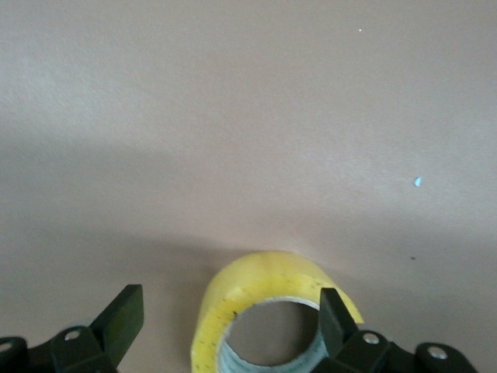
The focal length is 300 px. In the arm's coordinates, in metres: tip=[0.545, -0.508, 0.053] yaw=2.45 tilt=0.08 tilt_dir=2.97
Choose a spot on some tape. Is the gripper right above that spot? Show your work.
Tape: at (264, 283)
Spot straight below the gripper: (231, 295)
Gap right in the picture ≈ 0.019 m
Gap up in the picture ≈ 0.007 m
Picture right, in the arm's axes = (cos(yaw), sin(yaw)) = (cos(2.45), sin(2.45)) = (-0.770, 0.638)
Picture up, in the arm's axes = (-sin(yaw), cos(yaw)) = (-0.638, -0.770)
Move = gap right × picture right + gap up × picture up = 0.019 × (-0.770, 0.638) + 0.007 × (-0.638, -0.770) = (-0.019, 0.007) m
Target = tip + move = (0.545, -0.508) + (-0.019, 0.007) = (0.526, -0.501) m
Length of the move = √((-0.019)² + 0.007²) = 0.02025 m
Lined up (within 0.02 m)? 0.02025 ≥ 0.02, so no
